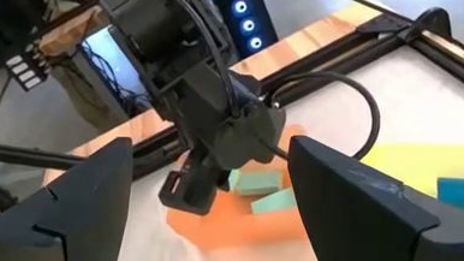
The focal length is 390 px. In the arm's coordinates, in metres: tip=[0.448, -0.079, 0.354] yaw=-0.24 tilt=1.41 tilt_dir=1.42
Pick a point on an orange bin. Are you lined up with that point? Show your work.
Orange bin: pixel (228, 227)
Where the gripper would land, going straight down: below the picture
Error right in the picture ≈ -0.104 m
Error up in the picture ≈ 0.234 m
Picture right, in the arm's axes = (cos(yaw), sin(yaw)) = (cos(-0.24), sin(-0.24)) = (0.971, -0.238)
Picture up, in the arm's axes = (-sin(yaw), cos(yaw)) = (0.238, 0.971)
Move = error right × picture right + error up × picture up = -0.104 × (0.971, -0.238) + 0.234 × (0.238, 0.971) = (-0.045, 0.252) m
Goal = tip + move = (0.448, -0.079) + (-0.045, 0.252) = (0.403, 0.173) m
Distance to move = √((-0.045)² + 0.252²) = 0.256 m
Lined up (within 0.02 m)? 0.256 ≥ 0.02, so no
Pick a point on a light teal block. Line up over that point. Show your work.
Light teal block: pixel (279, 201)
Where the gripper would land, going straight down: below the picture
Error right in the picture ≈ -0.038 m
Error up in the picture ≈ 0.253 m
Picture right, in the arm's axes = (cos(yaw), sin(yaw)) = (cos(-0.24), sin(-0.24)) = (0.971, -0.238)
Picture up, in the arm's axes = (-sin(yaw), cos(yaw)) = (0.238, 0.971)
Move = error right × picture right + error up × picture up = -0.038 × (0.971, -0.238) + 0.253 × (0.238, 0.971) = (0.023, 0.255) m
Goal = tip + move = (0.448, -0.079) + (0.023, 0.255) = (0.471, 0.176) m
Distance to move = √(0.023² + 0.255²) = 0.256 m
Lined up before moving (within 0.02 m)? 0.256 ≥ 0.02, so no
